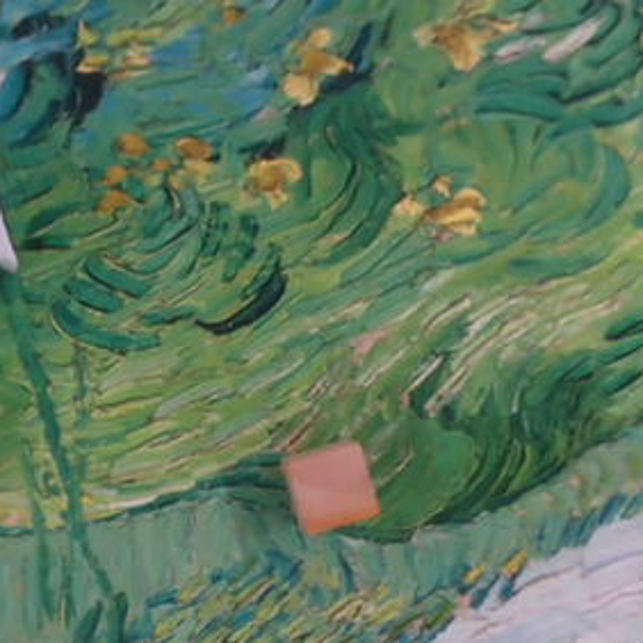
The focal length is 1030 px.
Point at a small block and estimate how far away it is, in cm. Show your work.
Position in the image: (329, 477)
Edges: (320, 449), (342, 526)
Size in the image = sqrt((342 - 320)^2 + (526 - 449)^2) = 80 px
Actual size: about 3.1 cm
Distance = focal length * actual size / size in the image = 1030 * 3.1 / 80 = 39.9 cm
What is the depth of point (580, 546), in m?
0.44
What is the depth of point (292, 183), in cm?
42.7
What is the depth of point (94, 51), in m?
0.42
